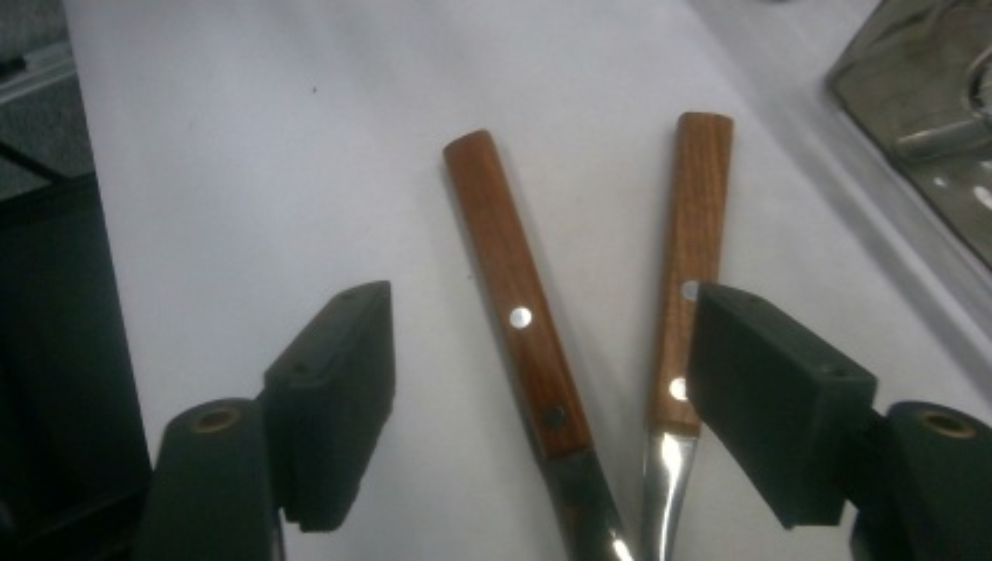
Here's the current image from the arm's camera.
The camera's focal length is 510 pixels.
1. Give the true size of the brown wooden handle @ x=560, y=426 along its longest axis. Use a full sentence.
The actual length of the brown wooden handle @ x=560, y=426 is close to 9.5 cm.
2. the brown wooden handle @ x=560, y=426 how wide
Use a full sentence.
The true width of the brown wooden handle @ x=560, y=426 is 1.3 cm.
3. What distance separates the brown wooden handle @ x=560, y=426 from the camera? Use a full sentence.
The depth at the brown wooden handle @ x=560, y=426 is 12.6 cm.
